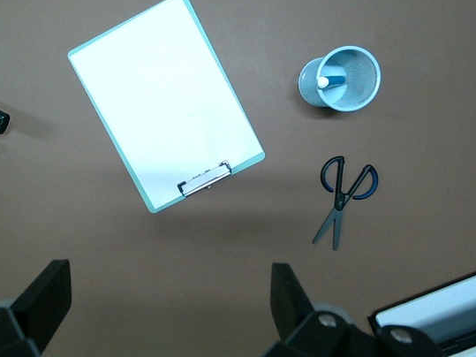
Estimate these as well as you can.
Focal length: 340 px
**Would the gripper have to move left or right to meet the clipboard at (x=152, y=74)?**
left

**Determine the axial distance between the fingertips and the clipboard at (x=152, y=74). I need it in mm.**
426

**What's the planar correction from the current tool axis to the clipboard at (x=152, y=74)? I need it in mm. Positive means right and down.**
[-59, -132]

